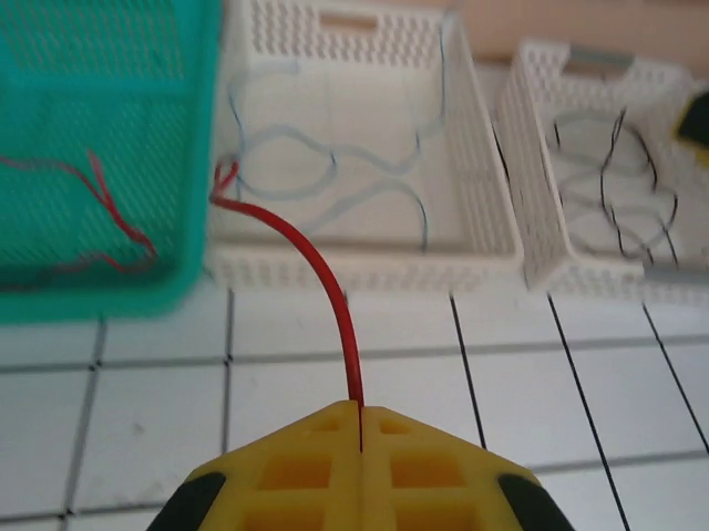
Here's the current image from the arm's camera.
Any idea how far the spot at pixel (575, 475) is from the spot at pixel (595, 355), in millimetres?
About 110 mm
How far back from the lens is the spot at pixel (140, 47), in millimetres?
About 456 mm
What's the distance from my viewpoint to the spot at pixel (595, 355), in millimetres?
About 399 mm
